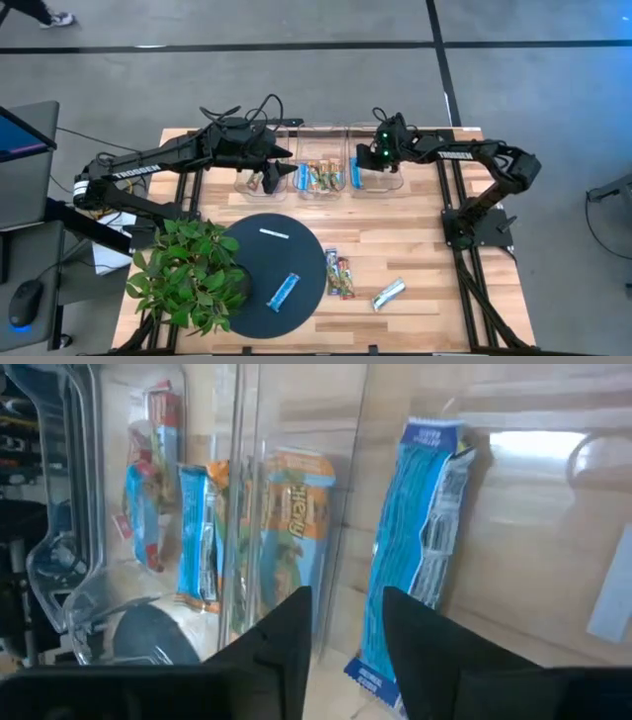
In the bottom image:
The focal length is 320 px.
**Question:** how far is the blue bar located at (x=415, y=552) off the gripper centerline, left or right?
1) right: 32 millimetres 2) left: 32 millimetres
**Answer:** 1) right: 32 millimetres

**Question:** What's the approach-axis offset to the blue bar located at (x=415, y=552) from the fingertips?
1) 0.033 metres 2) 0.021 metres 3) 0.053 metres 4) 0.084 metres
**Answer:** 1) 0.033 metres

